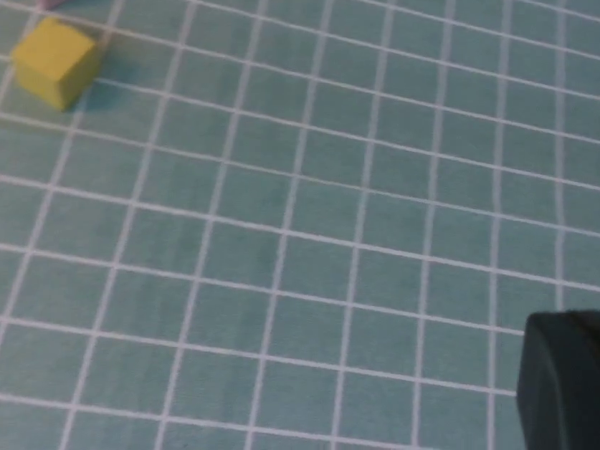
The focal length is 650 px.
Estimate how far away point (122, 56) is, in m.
0.433
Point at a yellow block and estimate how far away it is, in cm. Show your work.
Position in the image: (54, 56)
Edges: (34, 94), (75, 29)
Size in the image = √((75 - 34)² + (94 - 29)²) = 77 px
Actual size ≈ 4.7 cm
Distance = focal length × actual size / size in the image = 650 × 4.7 / 77 = 39.7 cm
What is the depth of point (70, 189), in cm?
39.2
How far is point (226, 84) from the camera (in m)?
0.441
